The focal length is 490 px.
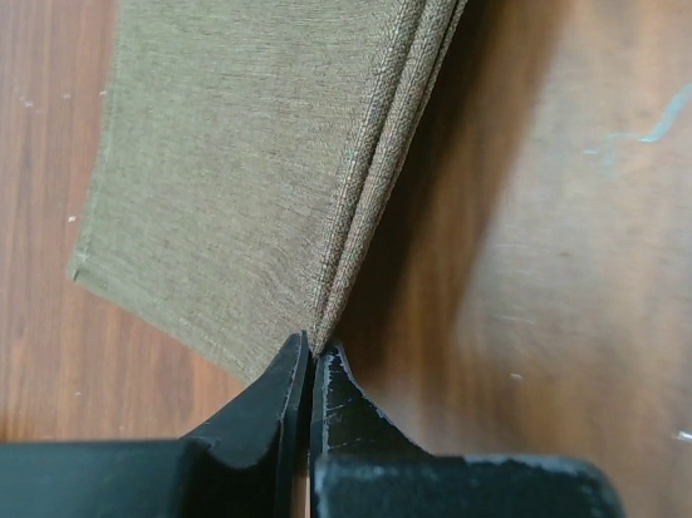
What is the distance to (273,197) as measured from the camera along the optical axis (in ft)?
0.692

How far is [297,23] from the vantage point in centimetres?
20.9

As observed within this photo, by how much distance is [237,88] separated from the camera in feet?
0.748

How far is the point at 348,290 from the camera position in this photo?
153 millimetres

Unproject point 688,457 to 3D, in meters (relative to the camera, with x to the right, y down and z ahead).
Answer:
(0.093, 0.054, 0.131)

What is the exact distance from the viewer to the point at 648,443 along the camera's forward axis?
0.136m

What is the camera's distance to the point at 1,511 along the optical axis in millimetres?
30

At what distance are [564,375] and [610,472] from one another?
1.17 inches

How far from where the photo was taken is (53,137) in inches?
13.30

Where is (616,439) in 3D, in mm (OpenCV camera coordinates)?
(79, 53, 140)

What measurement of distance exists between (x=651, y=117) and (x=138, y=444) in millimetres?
159

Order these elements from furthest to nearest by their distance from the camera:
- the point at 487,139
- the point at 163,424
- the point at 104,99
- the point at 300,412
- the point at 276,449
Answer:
the point at 104,99, the point at 163,424, the point at 487,139, the point at 300,412, the point at 276,449

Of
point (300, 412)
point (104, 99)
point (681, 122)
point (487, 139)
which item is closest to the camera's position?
point (300, 412)

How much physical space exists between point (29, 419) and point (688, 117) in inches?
15.57

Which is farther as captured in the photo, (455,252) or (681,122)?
(455,252)

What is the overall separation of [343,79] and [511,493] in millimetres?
181

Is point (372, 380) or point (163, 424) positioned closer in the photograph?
point (372, 380)

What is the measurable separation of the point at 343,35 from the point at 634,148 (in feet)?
0.372

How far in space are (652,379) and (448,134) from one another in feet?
0.332

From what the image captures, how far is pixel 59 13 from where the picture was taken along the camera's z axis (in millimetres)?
346

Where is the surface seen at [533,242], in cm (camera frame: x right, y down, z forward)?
(6.0, -0.5, 15.8)

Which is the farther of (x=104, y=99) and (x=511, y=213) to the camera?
(x=104, y=99)

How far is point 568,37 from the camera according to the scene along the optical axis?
0.157 m
